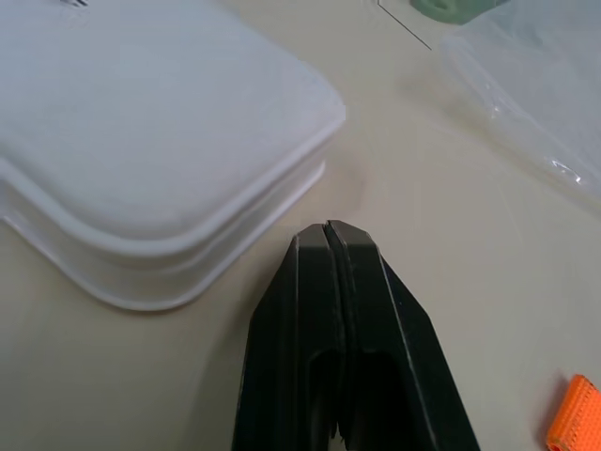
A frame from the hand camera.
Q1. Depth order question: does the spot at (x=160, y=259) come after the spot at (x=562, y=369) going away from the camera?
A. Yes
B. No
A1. B

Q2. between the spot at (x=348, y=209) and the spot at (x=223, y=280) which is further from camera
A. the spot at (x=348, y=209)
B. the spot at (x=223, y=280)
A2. A

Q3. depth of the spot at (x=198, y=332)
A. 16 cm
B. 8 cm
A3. B

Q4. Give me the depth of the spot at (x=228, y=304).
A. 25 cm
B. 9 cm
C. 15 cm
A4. B

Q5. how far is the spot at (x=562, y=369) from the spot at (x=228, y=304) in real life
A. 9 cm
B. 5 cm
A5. A

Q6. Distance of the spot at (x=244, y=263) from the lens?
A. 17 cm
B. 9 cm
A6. B

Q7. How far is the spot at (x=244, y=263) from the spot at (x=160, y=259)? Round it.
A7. 3 cm

